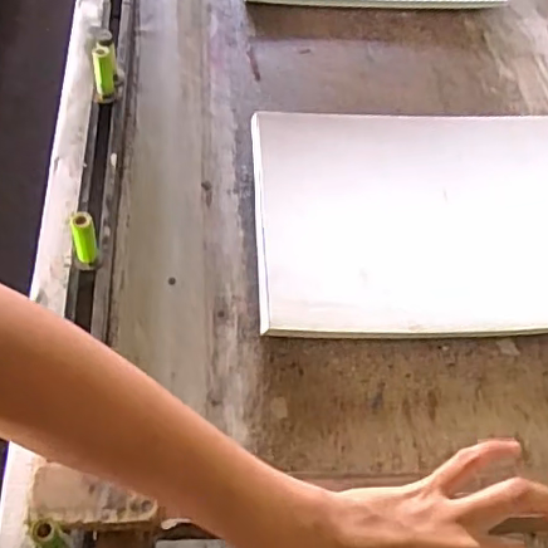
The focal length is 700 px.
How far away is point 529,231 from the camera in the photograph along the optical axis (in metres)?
0.557

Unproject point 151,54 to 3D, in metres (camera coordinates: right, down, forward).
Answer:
(-0.119, -0.213, 0.662)

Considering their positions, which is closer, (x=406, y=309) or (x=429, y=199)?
(x=406, y=309)

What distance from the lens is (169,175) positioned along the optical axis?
0.579 m

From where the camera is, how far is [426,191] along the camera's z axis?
0.575 meters

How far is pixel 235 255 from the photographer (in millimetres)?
542

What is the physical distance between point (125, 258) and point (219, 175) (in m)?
0.111

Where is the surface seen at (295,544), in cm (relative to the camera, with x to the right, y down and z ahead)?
(1.0, 13.2, 35.0)

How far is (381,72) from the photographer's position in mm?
668

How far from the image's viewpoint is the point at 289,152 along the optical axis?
0.582 meters

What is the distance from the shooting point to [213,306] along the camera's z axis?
512 millimetres

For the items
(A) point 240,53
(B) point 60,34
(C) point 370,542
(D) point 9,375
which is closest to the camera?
(D) point 9,375

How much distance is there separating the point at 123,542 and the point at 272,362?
16.3cm

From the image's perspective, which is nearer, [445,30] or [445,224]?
[445,224]

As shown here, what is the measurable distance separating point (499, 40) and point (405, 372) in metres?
0.408

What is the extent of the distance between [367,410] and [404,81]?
0.335 metres

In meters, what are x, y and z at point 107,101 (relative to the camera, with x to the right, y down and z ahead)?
(-0.139, -0.144, 0.570)

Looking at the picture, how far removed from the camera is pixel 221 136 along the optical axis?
1.988 feet

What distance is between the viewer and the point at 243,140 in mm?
603

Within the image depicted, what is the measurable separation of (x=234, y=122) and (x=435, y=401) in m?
0.294

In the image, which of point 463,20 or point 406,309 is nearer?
point 406,309

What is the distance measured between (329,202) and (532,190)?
0.168 meters

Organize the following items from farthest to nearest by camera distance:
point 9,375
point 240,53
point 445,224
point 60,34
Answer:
point 60,34 → point 240,53 → point 445,224 → point 9,375
